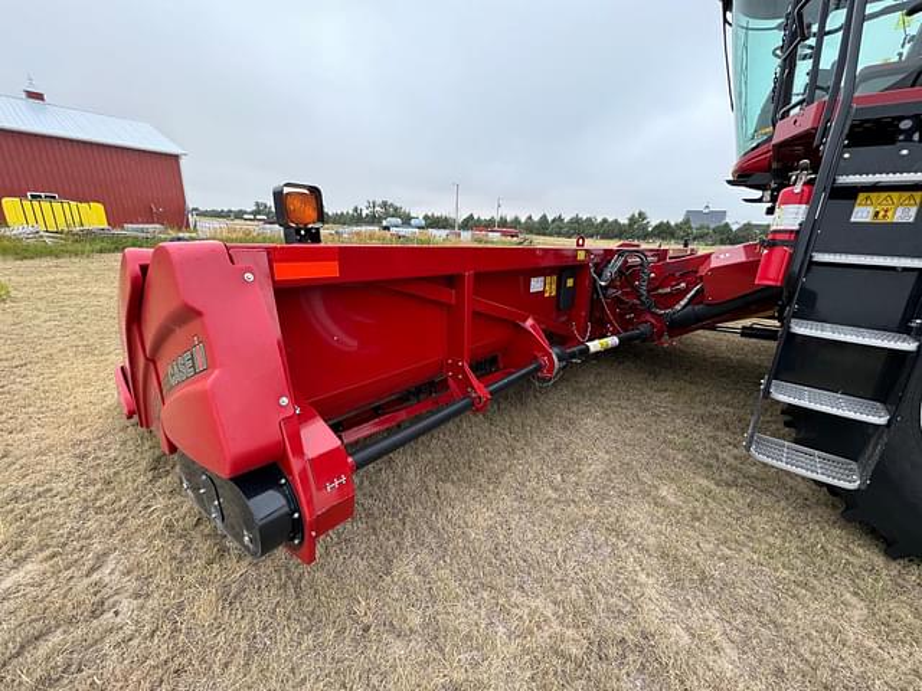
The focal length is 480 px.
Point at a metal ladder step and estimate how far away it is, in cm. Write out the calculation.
Location: (855, 336)
Endpoints: (791, 326), (918, 344)
Span in the image = √((918 - 791)² + (344 - 326)²) = 128 px
True span ≈ 42.4 cm
Distance = focal length × true span / span in the image = 480 × 42.4 / 128 = 159.0 cm
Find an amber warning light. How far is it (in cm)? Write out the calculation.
Location: (298, 212)
Endpoints: (290, 183), (309, 242)
Span in the image = √((309 - 290)² + (242 - 183)²) = 62 px
True span ≈ 21.8 cm
Distance = focal length × true span / span in the image = 480 × 21.8 / 62 = 168.8 cm
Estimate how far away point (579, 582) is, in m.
1.684
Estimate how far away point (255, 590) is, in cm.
160.0
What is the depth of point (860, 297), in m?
1.641
